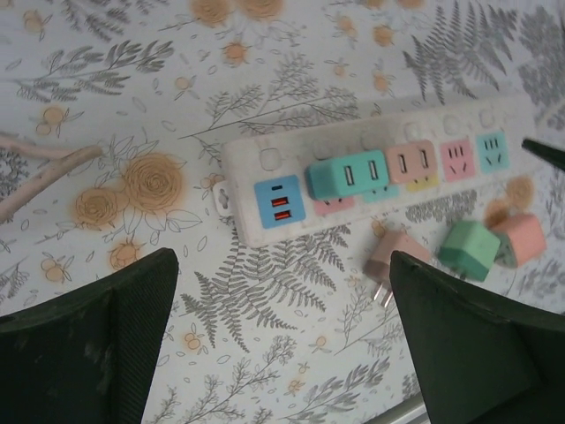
1. How much more forward travel do the fingers need to be level with the blue USB outlet @ [280, 201] in cm?
Approx. 8.7 centimetres.
2. How much more forward travel do the fingers need to be level with the pink plug @ [410, 162] in cm?
Approx. 9.5 centimetres.
3. How much more forward travel do the fingers need to be level with the socket @ [265, 190] in cm?
Approx. 9.0 centimetres.
4. How much more forward travel do the fingers need to be level with the teal plug @ [349, 175] in cm?
Approx. 7.8 centimetres.
5. left or right of the gripper, the teal plug @ [349, 175]?
Right.
6. Where is the pink plug @ [410, 162] left-right relative to the gripper fingers, and how far in cm?
Right: 8.6 centimetres.
